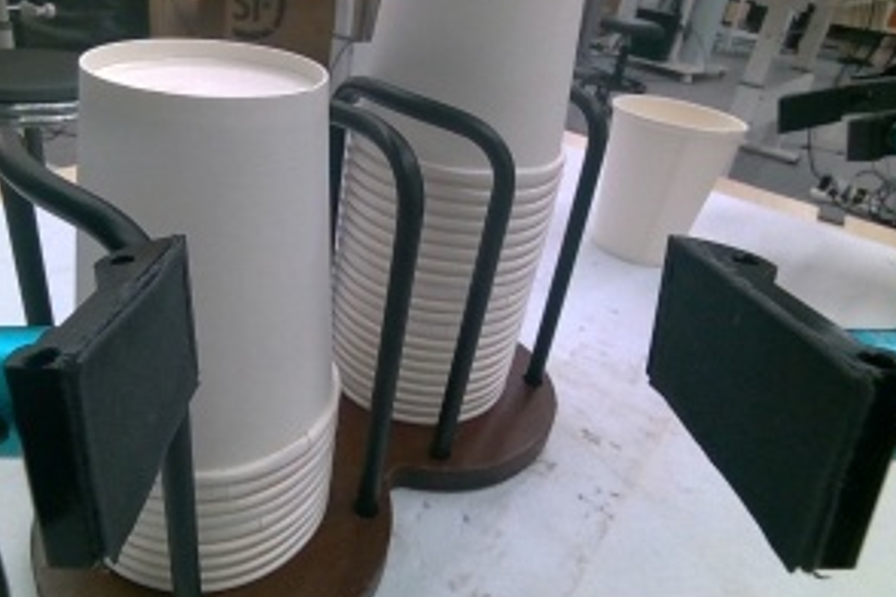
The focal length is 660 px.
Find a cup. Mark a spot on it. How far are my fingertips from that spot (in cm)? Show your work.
Where the fingertips would meet: at (422, 314), depth ≈ 11.4 cm
Cup: at (672, 141), depth ≈ 38.0 cm
Ahead = object depth - fingertip depth = 38.0 - 11.4 = 26.6 cm
Right of the fingertips ≈ 16.7 cm
Down from the fingertips ≈ -8.2 cm
Distance = sqrt(ahead^2 + right^2 + down^2) = sqrt(26.6^2 + 16.7^2 + (-8.2)^2) = 32.5 cm
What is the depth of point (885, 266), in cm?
45.8
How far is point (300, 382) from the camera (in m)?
0.161
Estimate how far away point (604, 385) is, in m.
0.301
